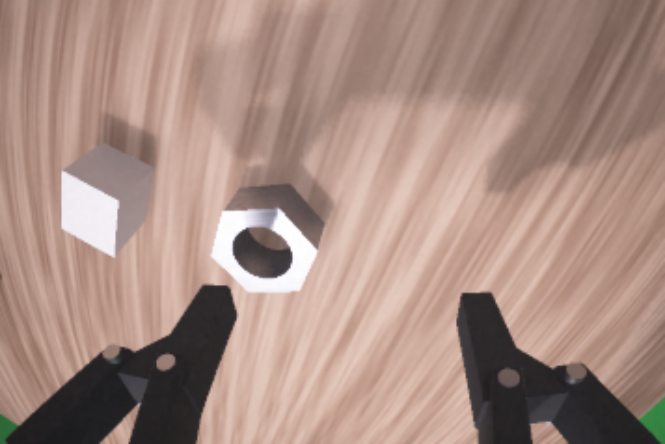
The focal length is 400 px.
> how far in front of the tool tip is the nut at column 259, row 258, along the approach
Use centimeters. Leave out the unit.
3.5
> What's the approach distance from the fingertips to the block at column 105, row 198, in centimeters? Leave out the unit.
1.8
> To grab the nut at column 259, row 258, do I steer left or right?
left
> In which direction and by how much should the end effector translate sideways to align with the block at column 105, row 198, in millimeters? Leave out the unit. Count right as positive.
-78
